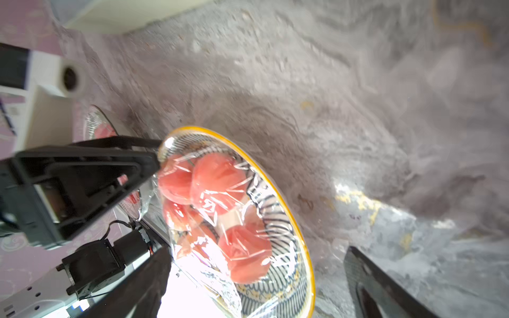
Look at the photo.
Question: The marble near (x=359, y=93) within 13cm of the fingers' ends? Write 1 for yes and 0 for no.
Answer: 1

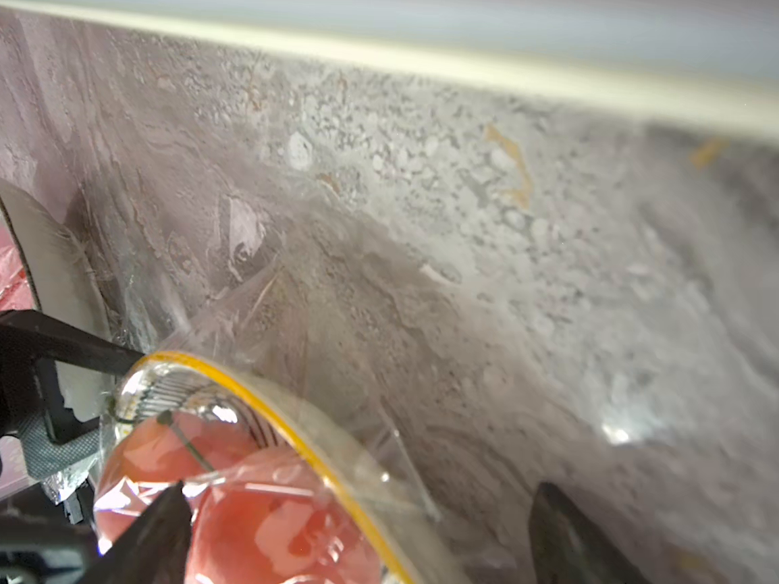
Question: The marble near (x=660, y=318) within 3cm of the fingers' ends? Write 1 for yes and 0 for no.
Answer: 0

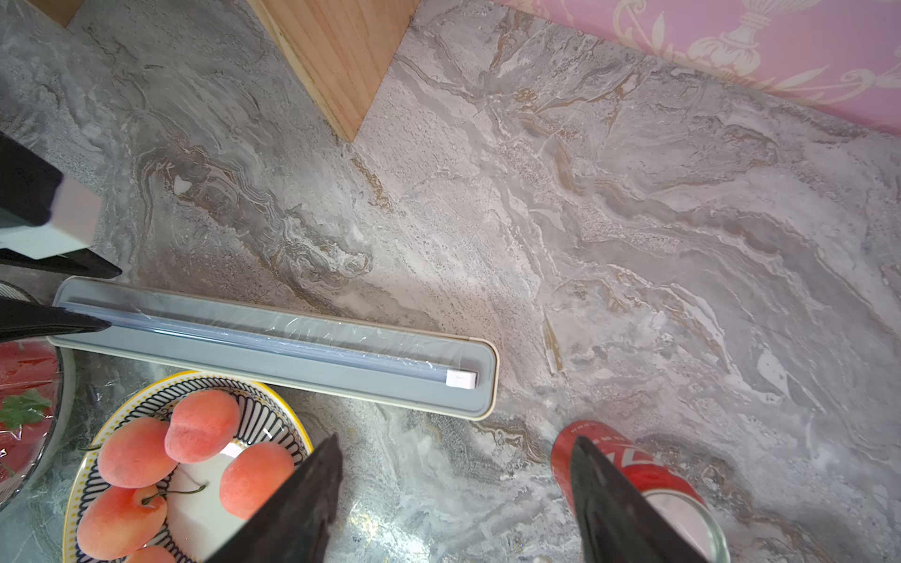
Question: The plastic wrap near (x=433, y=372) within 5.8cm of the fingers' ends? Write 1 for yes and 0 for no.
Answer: 0

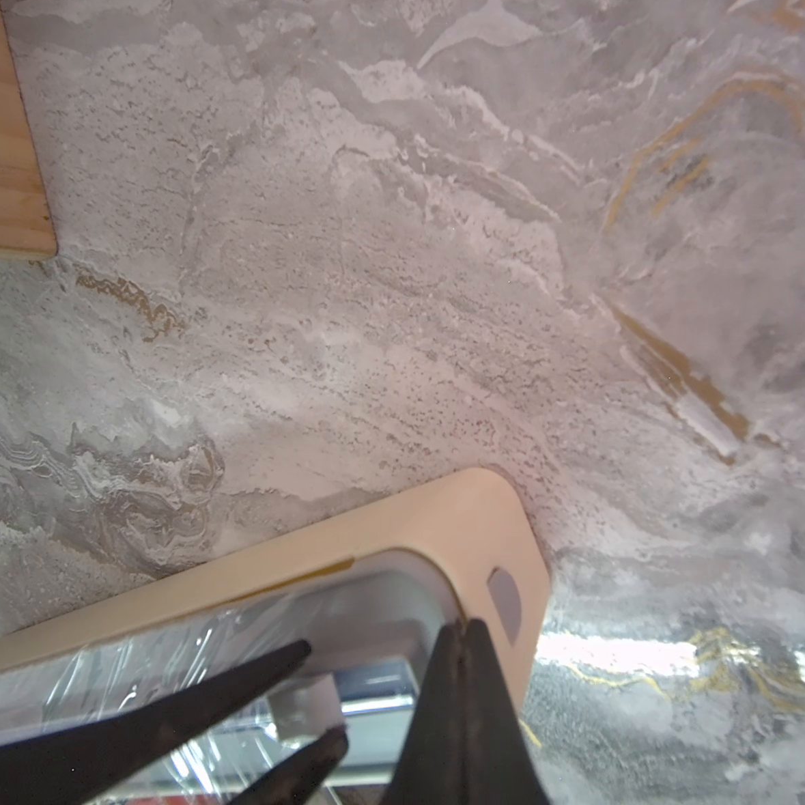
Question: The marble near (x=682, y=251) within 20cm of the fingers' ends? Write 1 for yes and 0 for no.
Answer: 1

